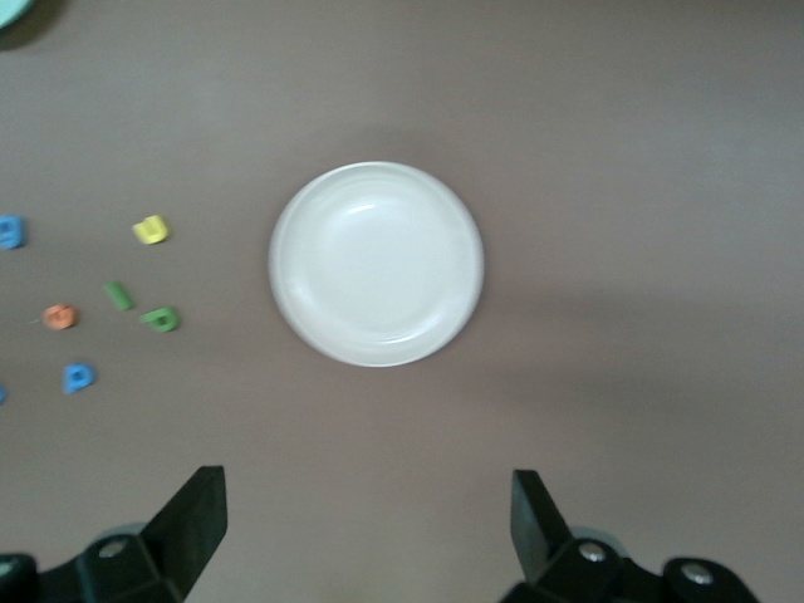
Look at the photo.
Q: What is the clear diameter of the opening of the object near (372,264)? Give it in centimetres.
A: 18.8 cm
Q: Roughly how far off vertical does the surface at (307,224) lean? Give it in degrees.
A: 63 degrees
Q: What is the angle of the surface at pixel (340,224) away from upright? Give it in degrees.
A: 87 degrees
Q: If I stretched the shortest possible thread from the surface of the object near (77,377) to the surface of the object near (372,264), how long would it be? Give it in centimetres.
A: 23.4 cm
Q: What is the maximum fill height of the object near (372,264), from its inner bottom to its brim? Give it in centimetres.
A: 1.8 cm
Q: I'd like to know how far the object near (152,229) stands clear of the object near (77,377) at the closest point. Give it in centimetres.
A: 15.5 cm
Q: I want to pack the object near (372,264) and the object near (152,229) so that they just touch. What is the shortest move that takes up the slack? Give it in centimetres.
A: 11.0 cm
